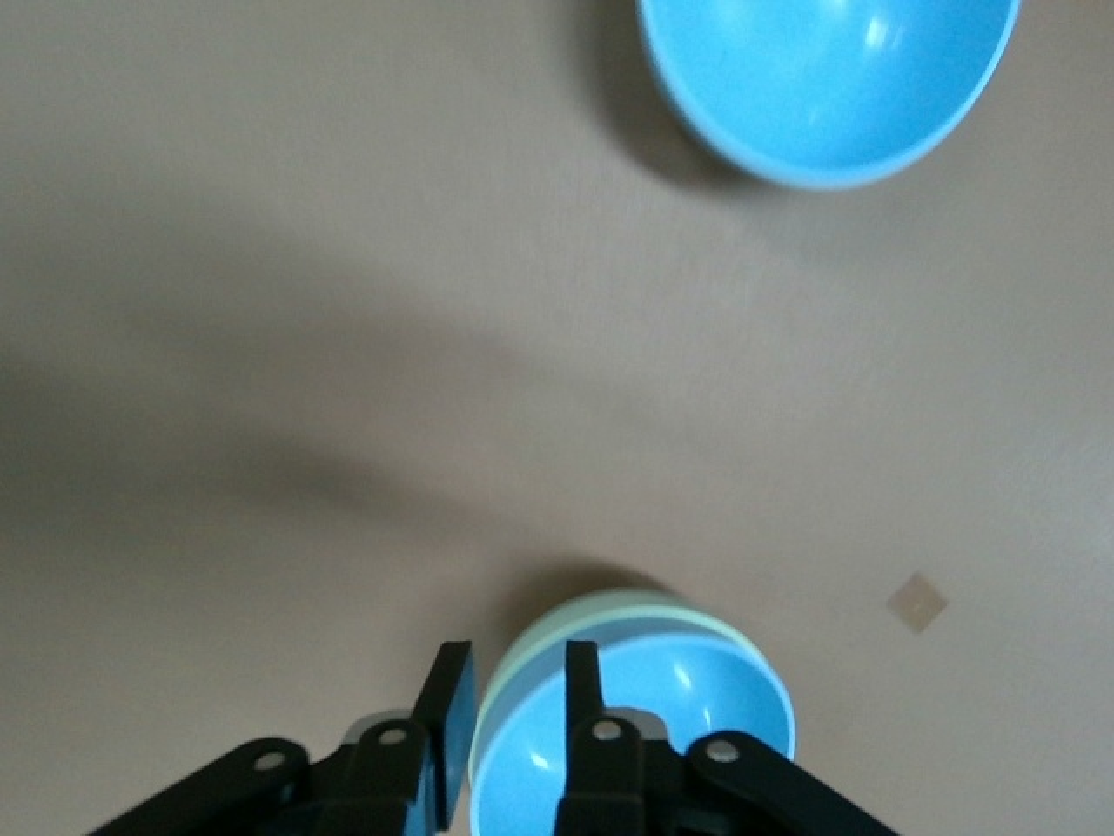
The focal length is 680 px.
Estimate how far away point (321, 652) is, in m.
0.309
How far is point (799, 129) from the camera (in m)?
0.257
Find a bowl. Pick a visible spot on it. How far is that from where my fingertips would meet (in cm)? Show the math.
Where the fingertips would meet: at (520, 680), depth ≈ 16.4 cm
Bowl: at (818, 94), depth ≈ 26.1 cm
Ahead = object depth - fingertip depth = 26.1 - 16.4 = 9.7 cm
Right of the fingertips ≈ 11.0 cm
Down from the fingertips ≈ -19.1 cm
Total distance = √(ahead² + right² + down²) = √(9.7² + 11.0² + (-19.1)²) = 24.1 cm
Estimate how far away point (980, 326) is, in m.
0.314
